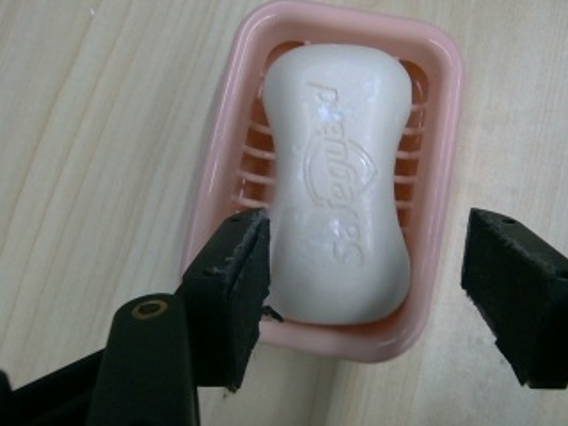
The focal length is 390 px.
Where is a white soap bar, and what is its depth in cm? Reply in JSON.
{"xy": [338, 87], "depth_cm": 11.9}
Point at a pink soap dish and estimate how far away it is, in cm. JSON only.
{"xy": [284, 25], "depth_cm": 14.6}
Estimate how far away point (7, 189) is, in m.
0.165
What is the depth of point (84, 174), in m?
0.166
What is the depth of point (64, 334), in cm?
15.8
